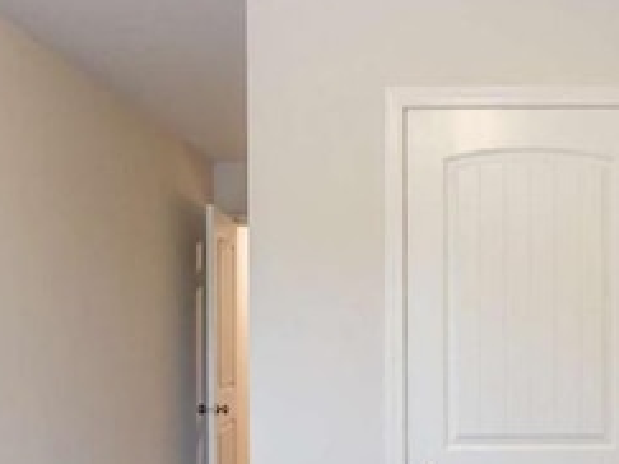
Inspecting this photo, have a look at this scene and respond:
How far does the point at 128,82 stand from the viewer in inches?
153

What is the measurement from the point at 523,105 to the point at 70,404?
82.1 inches

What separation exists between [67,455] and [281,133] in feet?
5.37

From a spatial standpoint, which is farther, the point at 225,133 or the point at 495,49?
the point at 225,133

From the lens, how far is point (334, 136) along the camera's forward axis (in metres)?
2.59

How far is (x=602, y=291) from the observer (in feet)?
7.97

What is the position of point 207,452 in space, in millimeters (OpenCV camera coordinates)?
(-518, 1148, 4622)

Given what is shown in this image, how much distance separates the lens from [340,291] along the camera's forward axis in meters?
2.54

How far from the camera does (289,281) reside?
2.57 meters

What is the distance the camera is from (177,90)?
3.93 metres

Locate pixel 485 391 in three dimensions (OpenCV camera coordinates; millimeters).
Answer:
(505, 456, 2465)

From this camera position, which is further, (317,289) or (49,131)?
(49,131)

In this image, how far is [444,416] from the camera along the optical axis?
8.12ft

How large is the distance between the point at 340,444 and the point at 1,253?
1.34 meters

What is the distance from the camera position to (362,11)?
2.63 m

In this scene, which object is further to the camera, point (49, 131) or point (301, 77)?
point (49, 131)

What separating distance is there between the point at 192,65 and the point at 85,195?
0.70 m

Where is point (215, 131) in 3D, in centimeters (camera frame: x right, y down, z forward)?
(-45, -49, 468)

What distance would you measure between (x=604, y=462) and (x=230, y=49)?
1935 mm

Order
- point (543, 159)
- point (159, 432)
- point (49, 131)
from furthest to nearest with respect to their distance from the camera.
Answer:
point (159, 432)
point (49, 131)
point (543, 159)

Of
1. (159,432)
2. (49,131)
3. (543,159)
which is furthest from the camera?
(159,432)

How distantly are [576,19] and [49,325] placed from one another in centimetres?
213

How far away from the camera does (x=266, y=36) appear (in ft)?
8.73
